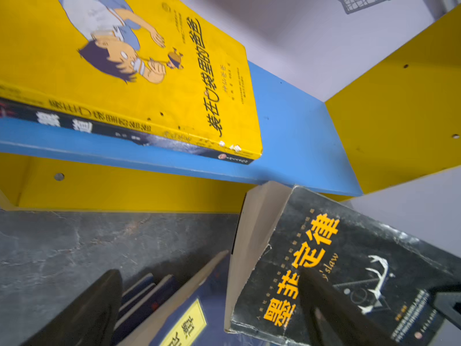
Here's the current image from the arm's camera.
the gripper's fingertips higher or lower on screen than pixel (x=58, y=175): Lower.
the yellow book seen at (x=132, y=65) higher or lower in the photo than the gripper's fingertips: Higher.
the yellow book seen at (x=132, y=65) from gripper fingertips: 14.5 cm.
